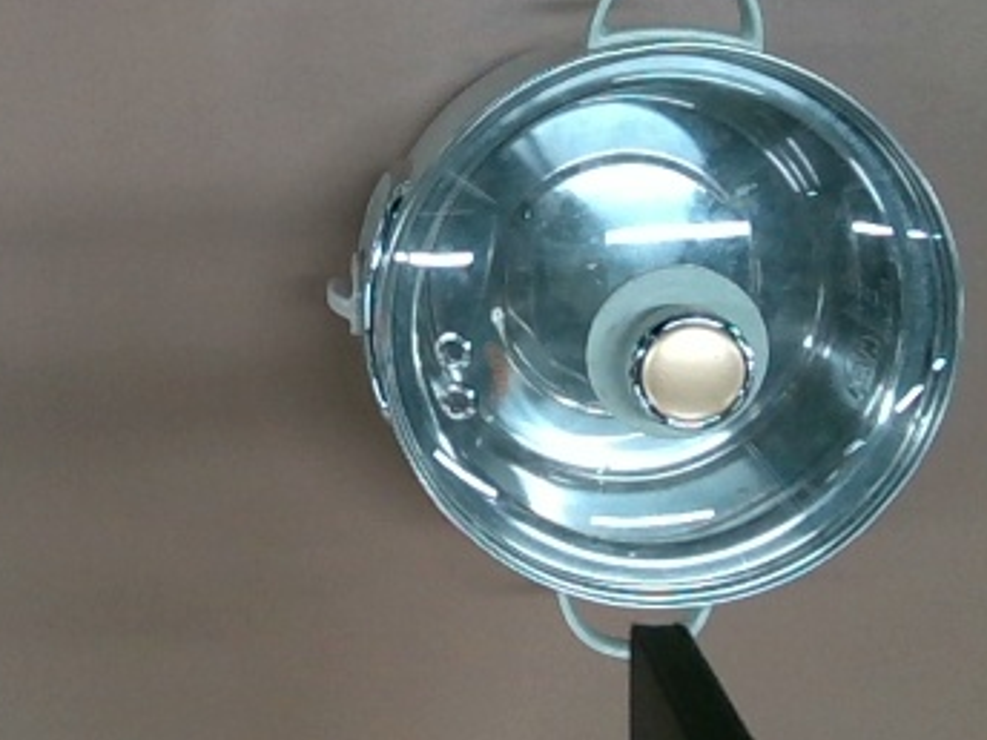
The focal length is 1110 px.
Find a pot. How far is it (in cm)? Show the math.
Location: (652, 293)
Opposite edges: (446, 515), (870, 115)
Size in pixels = sqrt((870 - 446)^2 + (515 - 115)^2) = 583 px
True size: about 24.2 cm
Distance from the camera = focal length * true size / size in pixels = 1110 * 24.2 / 583 = 46.1 cm
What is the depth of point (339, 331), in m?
0.603
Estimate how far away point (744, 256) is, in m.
0.543
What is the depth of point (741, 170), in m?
0.528
